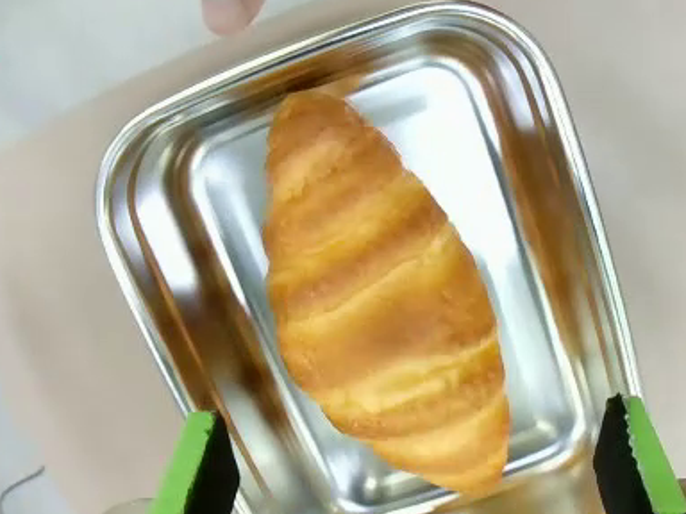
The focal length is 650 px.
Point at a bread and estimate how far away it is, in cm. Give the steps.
Location: (383, 291)
Opposite edges: (275, 322), (478, 271)
Apparent span = sqrt((478 - 275)^2 + (322 - 271)^2) = 209 px
Physical span ≈ 6.2 cm
Distance = focal length * physical span / apparent span = 650 * 6.2 / 209 = 19.3 cm
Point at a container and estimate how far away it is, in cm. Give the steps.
Location: (161, 154)
Opposite edges: (170, 390), (609, 249)
Apparent span = sqrt((609 - 170)^2 + (390 - 249)^2) = 461 px
Physical span ≈ 13.0 cm
Distance = focal length * physical span / apparent span = 650 * 13.0 / 461 = 18.3 cm
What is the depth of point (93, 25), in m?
1.052
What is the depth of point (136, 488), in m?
0.253
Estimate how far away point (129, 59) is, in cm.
107.0
